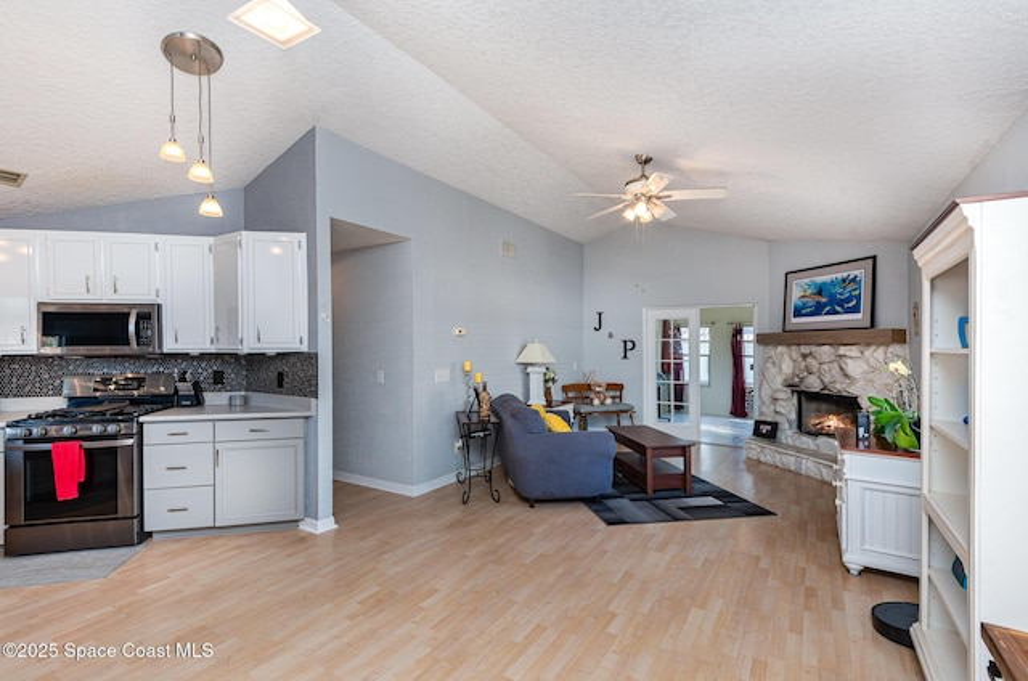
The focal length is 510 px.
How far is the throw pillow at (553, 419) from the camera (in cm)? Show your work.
Opposite edges: (532, 404), (566, 432)
Actual span ~ 41.9 cm
Apparent span = sqrt((566 - 532)**2 + (432 - 404)**2) = 44 px
Depth = focal length * actual span / apparent span = 510 * 41.9 / 44 = 485.7 cm
